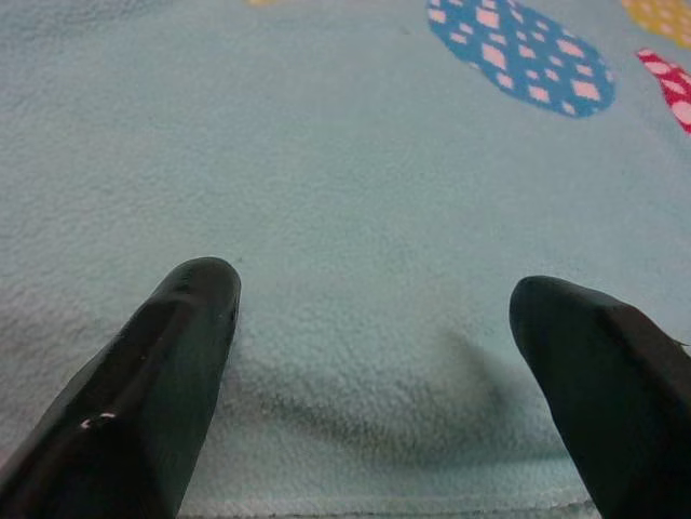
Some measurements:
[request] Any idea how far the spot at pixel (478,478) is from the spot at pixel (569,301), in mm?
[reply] 60
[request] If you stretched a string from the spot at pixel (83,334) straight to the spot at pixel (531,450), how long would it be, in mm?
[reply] 117
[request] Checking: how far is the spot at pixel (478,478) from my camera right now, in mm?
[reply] 115
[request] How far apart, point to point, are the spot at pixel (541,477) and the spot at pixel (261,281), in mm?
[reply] 92
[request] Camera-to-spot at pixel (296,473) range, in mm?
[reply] 110
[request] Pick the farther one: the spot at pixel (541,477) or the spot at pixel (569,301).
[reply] spot at pixel (541,477)
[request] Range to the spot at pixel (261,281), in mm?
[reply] 120
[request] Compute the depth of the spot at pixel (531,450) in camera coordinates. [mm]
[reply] 117
